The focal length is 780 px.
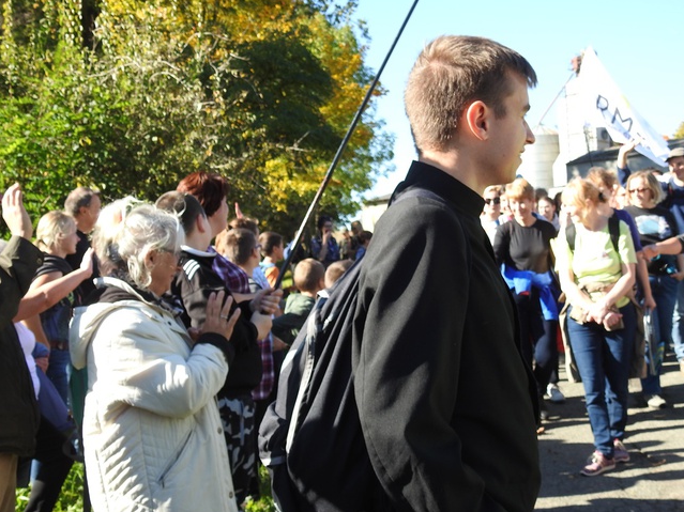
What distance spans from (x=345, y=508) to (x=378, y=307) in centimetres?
51

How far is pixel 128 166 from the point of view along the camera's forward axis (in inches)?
401

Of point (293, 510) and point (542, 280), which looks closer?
point (293, 510)

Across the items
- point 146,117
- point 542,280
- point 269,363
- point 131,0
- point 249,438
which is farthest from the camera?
point 131,0

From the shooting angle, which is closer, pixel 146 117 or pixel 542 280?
pixel 542 280

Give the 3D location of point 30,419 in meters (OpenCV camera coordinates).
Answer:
(-1.33, 0.70, 3.32)

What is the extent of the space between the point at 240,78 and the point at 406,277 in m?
19.3

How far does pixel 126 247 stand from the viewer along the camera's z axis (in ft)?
9.99

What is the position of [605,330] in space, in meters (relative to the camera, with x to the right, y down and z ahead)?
(1.89, 0.54, 5.54)

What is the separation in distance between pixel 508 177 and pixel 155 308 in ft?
5.09

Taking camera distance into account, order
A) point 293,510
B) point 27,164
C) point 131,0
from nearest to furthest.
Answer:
1. point 293,510
2. point 27,164
3. point 131,0

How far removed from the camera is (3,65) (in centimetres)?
1046

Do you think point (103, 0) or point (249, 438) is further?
point (103, 0)

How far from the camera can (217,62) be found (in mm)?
17946

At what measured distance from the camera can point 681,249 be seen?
21.1 feet

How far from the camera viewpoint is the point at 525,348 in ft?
22.4

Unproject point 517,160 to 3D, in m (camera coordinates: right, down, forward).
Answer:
(0.45, -0.24, 1.98)

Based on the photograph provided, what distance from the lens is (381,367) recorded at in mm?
1667

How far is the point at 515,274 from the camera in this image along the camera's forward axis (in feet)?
22.5

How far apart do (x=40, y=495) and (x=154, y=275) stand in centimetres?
195

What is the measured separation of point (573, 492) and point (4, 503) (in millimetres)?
3462

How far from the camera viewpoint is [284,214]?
1307 inches

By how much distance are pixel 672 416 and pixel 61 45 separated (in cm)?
847
